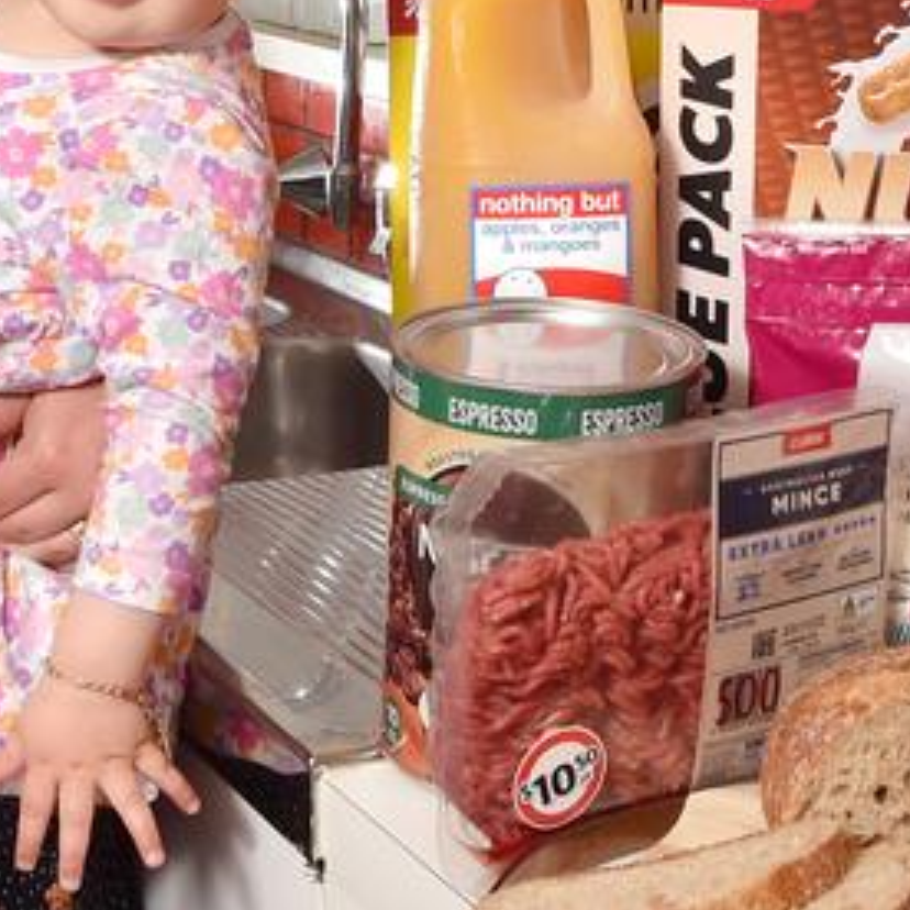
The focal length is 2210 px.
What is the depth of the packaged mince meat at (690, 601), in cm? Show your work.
Endpoints: (511, 450), (511, 859)
Physical size ≈ 17.0 cm
Size in pixels = 859 − 450 = 409 px
Distance = focal length × physical size ÷ size in pixels = 2210 × 17.0 ÷ 409 = 91.9 cm
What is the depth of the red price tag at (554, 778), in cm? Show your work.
Endpoints: (559, 726), (559, 828)
Physical size ≈ 4.2 cm
Size in pixels = 828 − 726 = 102 px
Distance = focal length × physical size ÷ size in pixels = 2210 × 4.2 ÷ 102 = 91.0 cm
